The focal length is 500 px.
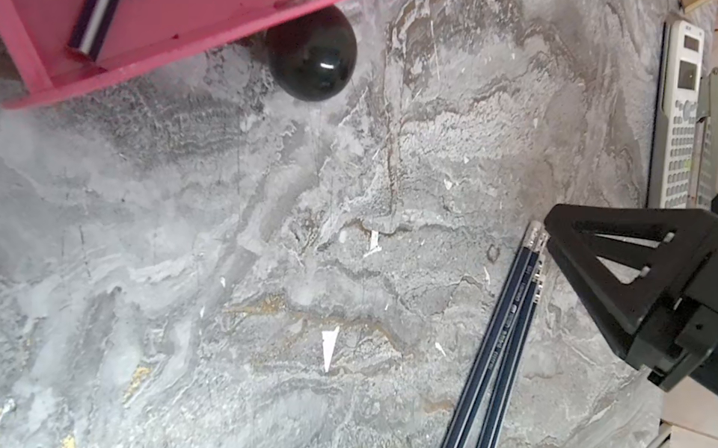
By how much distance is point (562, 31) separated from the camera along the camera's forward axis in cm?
33.0

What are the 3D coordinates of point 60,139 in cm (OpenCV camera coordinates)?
(-8.4, -2.2, 14.4)

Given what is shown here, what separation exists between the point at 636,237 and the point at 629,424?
0.327 meters

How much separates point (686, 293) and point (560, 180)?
136 mm

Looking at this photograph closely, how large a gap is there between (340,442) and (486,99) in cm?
18.6

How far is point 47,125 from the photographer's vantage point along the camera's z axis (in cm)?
14.2

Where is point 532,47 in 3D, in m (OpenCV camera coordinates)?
(0.104, -0.099, 0.306)

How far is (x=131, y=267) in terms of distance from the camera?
16.1cm

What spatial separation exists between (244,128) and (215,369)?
3.28 inches

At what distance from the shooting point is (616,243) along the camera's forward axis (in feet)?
0.947

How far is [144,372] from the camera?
16.7 cm

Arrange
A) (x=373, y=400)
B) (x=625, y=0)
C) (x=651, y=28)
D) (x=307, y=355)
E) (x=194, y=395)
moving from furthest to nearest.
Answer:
(x=651, y=28) → (x=625, y=0) → (x=373, y=400) → (x=307, y=355) → (x=194, y=395)

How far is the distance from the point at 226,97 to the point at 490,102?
0.162 metres

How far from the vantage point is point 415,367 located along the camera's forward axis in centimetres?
26.5

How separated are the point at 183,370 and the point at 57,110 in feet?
0.287

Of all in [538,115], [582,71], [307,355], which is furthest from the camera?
[582,71]

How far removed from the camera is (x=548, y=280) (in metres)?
0.357

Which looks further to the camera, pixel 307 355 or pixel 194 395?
pixel 307 355

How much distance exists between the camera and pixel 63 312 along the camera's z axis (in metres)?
0.149

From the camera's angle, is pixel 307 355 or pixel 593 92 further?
pixel 593 92

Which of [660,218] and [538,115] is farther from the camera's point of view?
[538,115]

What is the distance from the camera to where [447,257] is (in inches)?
10.76

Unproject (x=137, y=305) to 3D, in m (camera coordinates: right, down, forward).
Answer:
(-0.072, 0.025, 0.163)
